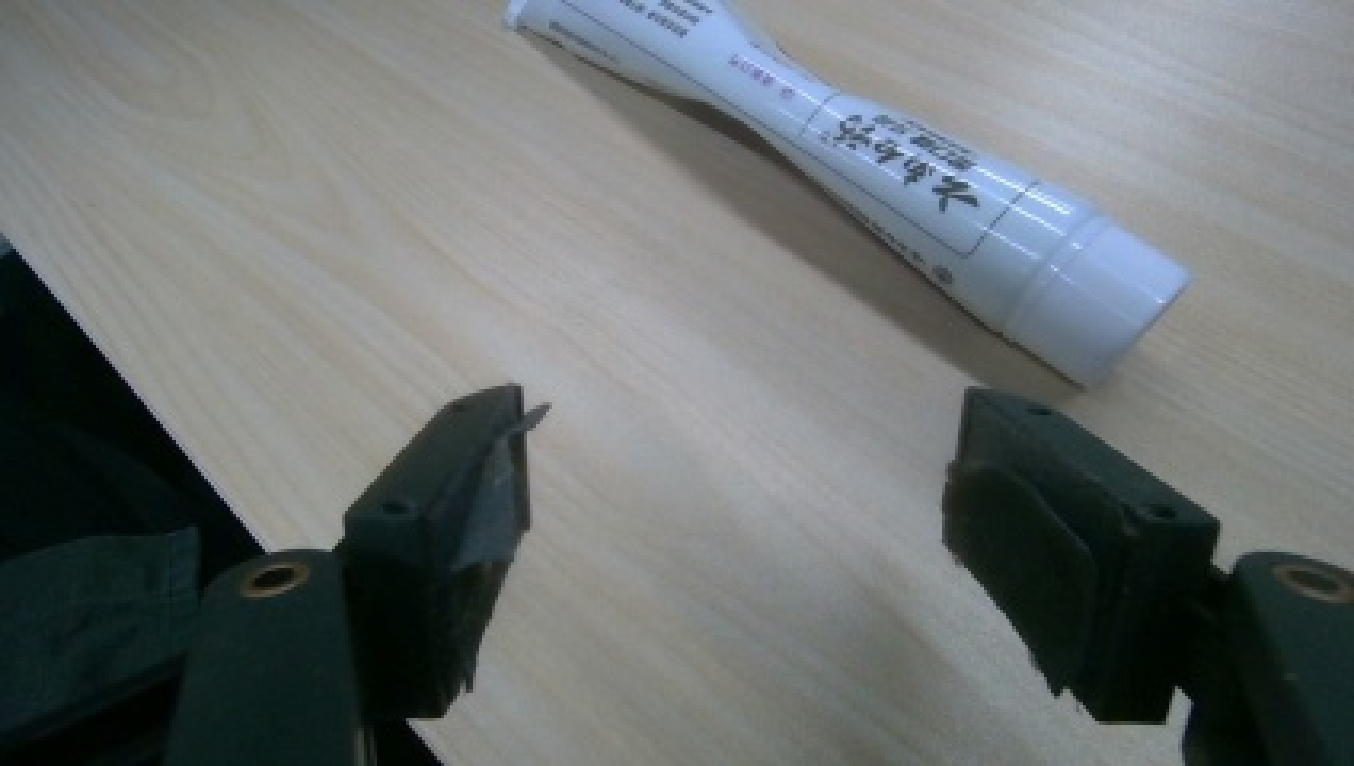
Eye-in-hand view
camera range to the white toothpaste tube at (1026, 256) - 13.0 centimetres
